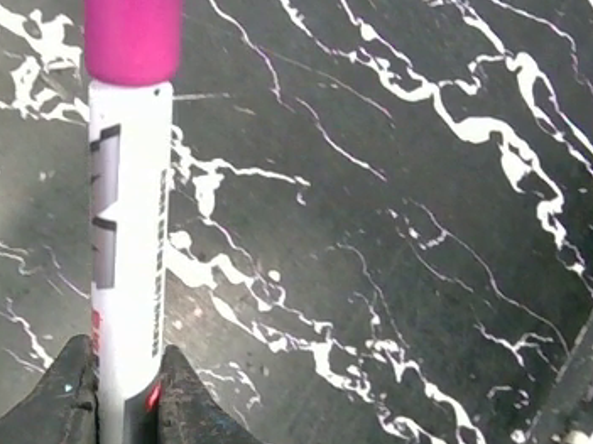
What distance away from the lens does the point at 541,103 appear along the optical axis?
0.40 m

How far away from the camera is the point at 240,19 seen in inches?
12.52

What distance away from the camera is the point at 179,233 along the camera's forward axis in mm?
287

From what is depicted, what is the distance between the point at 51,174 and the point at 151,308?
0.602ft

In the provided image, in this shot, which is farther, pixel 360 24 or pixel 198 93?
pixel 360 24

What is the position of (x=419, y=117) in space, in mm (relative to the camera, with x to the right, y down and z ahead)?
(54, -47, 357)

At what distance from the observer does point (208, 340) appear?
0.29 m

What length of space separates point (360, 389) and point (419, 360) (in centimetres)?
3.3

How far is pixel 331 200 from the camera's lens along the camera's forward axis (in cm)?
32.6

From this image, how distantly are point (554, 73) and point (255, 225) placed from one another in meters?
0.19

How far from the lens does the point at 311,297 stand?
31.3cm

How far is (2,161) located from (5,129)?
12 millimetres

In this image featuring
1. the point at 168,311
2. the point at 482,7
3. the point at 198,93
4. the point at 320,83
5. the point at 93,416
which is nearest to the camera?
the point at 93,416

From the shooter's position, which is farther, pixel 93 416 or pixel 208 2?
pixel 208 2

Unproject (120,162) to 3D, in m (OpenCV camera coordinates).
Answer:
(-0.021, -0.007, 0.086)

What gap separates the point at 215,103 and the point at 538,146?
0.563 ft

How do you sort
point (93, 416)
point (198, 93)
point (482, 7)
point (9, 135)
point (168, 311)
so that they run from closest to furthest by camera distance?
point (93, 416) < point (9, 135) < point (168, 311) < point (198, 93) < point (482, 7)

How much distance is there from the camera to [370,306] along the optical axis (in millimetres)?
327

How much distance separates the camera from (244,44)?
1.039 ft

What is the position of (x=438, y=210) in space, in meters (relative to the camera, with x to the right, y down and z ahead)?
(0.062, -0.005, 0.353)

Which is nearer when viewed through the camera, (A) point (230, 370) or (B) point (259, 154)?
(A) point (230, 370)

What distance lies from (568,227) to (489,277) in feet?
0.19

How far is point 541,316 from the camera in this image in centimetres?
37.4
